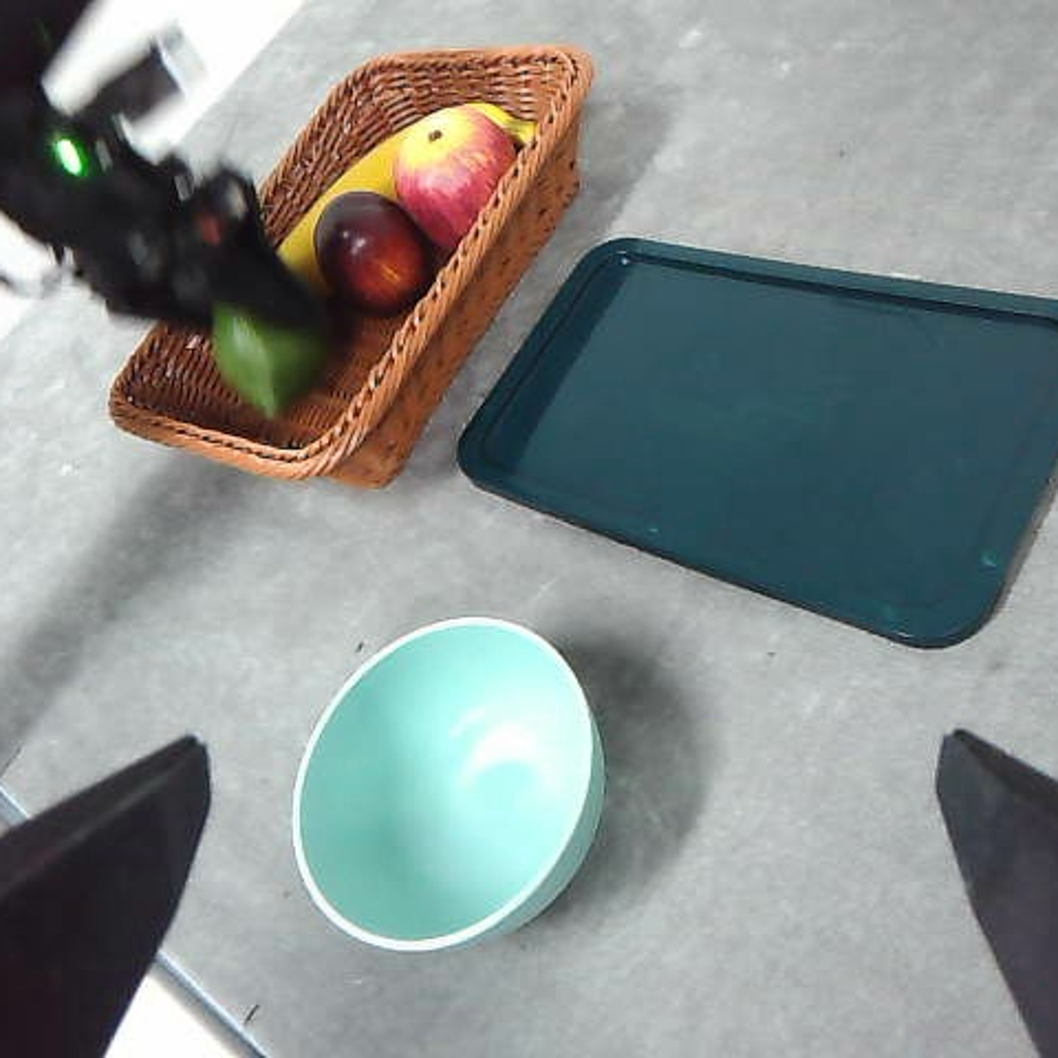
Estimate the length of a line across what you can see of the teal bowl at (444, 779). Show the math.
Physical span: about 11.8 cm
Opposite edges: (296, 784), (605, 784)
Span in pixels = 605 - 296 = 309 px
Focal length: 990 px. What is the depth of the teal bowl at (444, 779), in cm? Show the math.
Distance from the camera = focal length * physical span / span in pixels = 990 * 11.8 / 309 = 37.8 cm
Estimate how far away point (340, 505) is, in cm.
52.6
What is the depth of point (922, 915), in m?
0.321
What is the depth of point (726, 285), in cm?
49.5
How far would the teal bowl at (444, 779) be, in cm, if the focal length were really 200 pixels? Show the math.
Distance from the camera = focal length * physical span / span in pixels = 200 * 11.8 / 309 = 7.6 cm
